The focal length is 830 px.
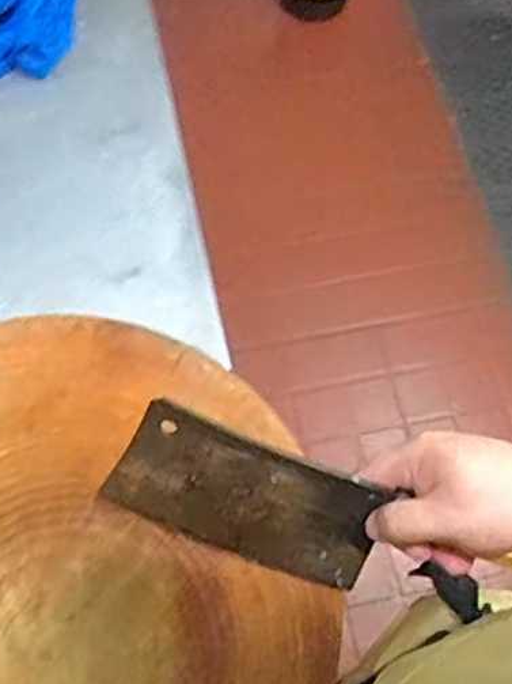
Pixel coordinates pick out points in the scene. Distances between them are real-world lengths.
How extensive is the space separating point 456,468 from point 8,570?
0.302 meters

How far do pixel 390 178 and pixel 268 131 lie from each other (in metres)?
0.295

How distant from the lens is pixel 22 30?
77.6cm

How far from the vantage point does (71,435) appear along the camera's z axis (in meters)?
0.586

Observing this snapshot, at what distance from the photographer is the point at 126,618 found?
0.544 m

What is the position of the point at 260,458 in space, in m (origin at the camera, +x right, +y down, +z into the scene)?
(0.002, 0.069, 0.490)

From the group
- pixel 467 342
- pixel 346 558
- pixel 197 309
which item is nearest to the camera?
pixel 346 558

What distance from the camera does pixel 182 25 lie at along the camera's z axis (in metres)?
1.847

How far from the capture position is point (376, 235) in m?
1.880

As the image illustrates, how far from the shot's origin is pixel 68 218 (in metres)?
0.757

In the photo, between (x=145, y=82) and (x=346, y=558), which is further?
(x=145, y=82)

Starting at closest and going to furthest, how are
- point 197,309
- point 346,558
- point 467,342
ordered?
1. point 346,558
2. point 197,309
3. point 467,342

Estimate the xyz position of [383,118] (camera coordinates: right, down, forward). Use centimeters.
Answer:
(28.4, -49.8, 186.5)

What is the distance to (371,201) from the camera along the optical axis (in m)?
1.860

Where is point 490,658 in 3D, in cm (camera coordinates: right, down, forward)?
(10.0, 13.6, 36.5)

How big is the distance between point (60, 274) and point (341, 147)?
4.113ft

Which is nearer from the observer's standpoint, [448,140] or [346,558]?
[346,558]

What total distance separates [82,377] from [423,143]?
56.07 inches

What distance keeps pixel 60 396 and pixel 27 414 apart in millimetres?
26

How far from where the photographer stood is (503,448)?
1.492 ft

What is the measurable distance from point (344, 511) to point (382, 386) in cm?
108.7

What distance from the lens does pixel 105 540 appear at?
1.841 ft

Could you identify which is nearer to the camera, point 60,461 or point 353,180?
point 60,461
